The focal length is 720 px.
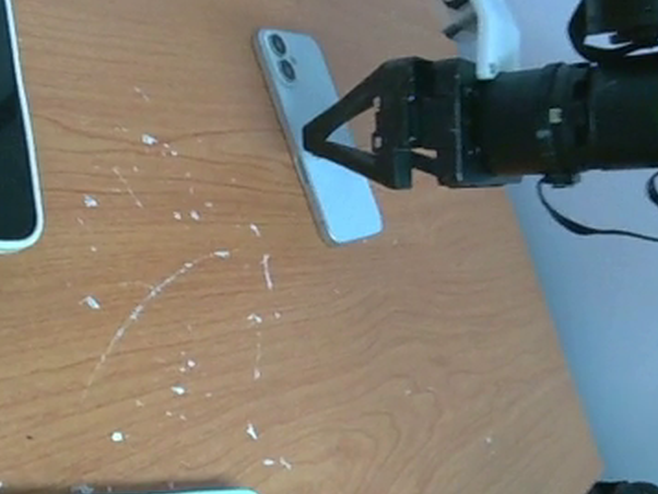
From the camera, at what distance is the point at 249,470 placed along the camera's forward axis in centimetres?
33.5

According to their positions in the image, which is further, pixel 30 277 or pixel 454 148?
pixel 454 148

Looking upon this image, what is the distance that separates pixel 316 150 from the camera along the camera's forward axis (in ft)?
1.402

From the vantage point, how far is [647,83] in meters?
0.350

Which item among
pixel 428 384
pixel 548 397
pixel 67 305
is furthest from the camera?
pixel 548 397

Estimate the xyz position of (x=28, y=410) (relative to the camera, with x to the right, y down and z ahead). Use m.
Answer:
(-0.110, 0.060, 0.252)

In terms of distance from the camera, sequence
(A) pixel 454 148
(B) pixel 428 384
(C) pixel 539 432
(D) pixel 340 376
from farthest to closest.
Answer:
(C) pixel 539 432
(B) pixel 428 384
(D) pixel 340 376
(A) pixel 454 148

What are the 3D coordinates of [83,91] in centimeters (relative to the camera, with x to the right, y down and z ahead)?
(-11.4, -7.2, 32.5)

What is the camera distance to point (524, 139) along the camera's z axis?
0.380m

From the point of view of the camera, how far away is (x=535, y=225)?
2.577 ft

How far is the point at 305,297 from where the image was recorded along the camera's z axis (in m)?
0.416

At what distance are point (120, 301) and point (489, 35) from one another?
0.801 feet

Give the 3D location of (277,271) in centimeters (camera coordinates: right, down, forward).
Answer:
(-2.9, 1.4, 40.2)

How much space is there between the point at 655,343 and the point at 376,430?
1.359ft

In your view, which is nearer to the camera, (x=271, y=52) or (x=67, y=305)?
(x=67, y=305)

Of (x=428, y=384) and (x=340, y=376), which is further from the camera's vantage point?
(x=428, y=384)

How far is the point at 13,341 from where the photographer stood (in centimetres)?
25.6

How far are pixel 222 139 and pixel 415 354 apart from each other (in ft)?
0.667

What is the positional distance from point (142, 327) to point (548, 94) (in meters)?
0.228

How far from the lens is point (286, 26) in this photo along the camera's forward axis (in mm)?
499

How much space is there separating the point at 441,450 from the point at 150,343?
24.9 cm

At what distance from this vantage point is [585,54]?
0.384m

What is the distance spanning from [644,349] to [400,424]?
0.384 m
